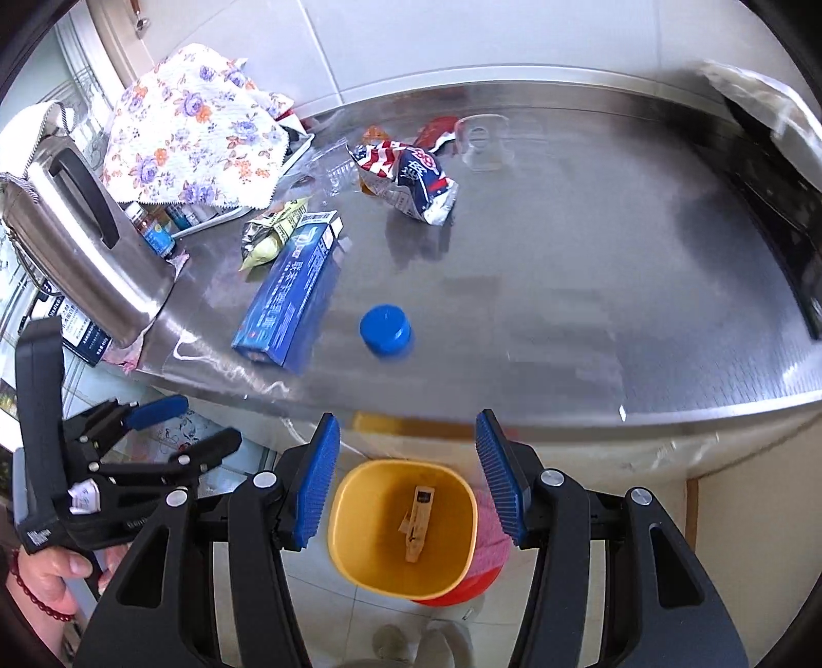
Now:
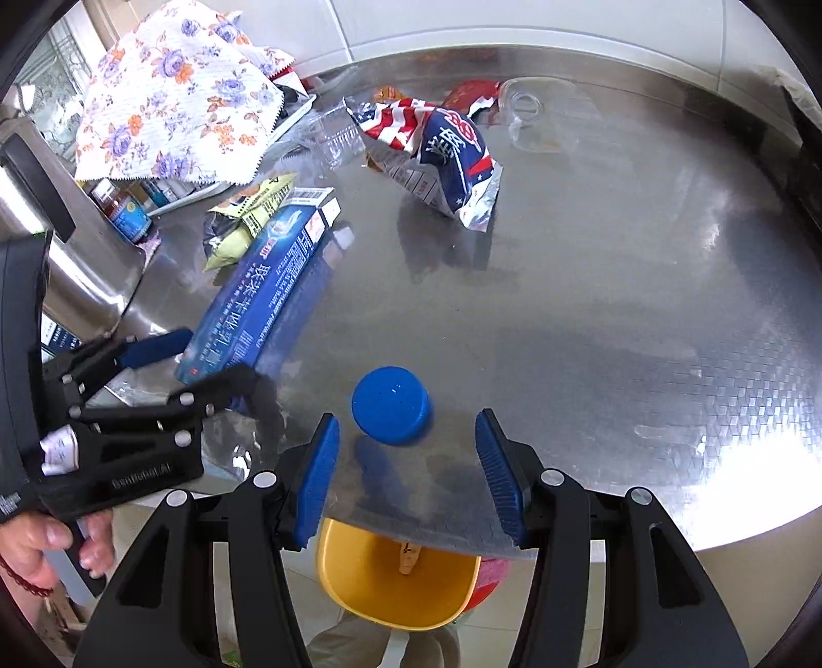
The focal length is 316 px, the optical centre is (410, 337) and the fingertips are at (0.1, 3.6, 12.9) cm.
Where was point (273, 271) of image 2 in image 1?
[304, 266]
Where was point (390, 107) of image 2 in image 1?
[376, 147]
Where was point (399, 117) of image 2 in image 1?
[383, 155]
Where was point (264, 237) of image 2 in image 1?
[292, 245]
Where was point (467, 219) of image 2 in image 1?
[430, 219]
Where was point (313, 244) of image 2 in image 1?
[327, 249]
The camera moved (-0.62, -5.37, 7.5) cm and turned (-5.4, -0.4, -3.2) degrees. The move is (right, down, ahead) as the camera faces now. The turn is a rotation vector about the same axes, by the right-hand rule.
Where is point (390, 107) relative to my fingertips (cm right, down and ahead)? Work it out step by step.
In image 1: (376, 147)
Lens distortion: too large to triangulate
Estimated depth ≈ 14.5 cm
Right of the camera ≈ -1.1 cm
Down from the camera ≈ -13.2 cm
From the fingertips = (right, down, depth) - fingertips = (-1.1, -13.2, 14.5) - (0.1, 3.6, 12.9) = (-1.2, -16.8, 1.6) cm
If I closed now, would that point be between the fingertips? no
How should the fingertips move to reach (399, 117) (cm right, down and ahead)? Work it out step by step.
In image 1: (383, 155)
Lens distortion: too large to triangulate
Estimated depth ≈ 14.5 cm
Right of the camera ≈ -0.6 cm
Down from the camera ≈ -12.3 cm
From the fingertips = (right, down, depth) - fingertips = (-0.6, -12.3, 14.5) - (0.1, 3.6, 12.9) = (-0.7, -15.9, 1.6) cm
If I closed now, would that point be between the fingertips? no
